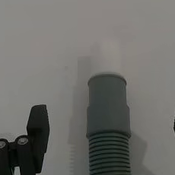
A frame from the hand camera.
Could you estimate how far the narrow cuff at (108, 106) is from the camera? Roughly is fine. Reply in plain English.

In camera coordinates, the narrow cuff at (108, 106) has a depth of 17 cm.

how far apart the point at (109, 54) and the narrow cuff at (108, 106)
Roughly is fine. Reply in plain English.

Straight-line distance, the point at (109, 54) to the narrow cuff at (108, 106): 6 cm.

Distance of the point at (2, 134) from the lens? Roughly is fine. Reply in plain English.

The distance from the camera to the point at (2, 134) is 21 cm.

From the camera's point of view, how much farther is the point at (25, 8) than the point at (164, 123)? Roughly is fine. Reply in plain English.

With the point at (164, 123) set to zero depth, the point at (25, 8) sits at 6 cm.

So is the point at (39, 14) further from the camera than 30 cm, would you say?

no

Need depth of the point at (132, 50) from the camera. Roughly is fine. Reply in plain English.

The point at (132, 50) appears at a camera distance of 22 cm.

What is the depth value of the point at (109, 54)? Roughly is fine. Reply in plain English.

The z-distance from the camera to the point at (109, 54) is 22 cm.

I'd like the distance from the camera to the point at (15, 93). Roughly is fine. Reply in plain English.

The distance from the camera to the point at (15, 93) is 22 cm.

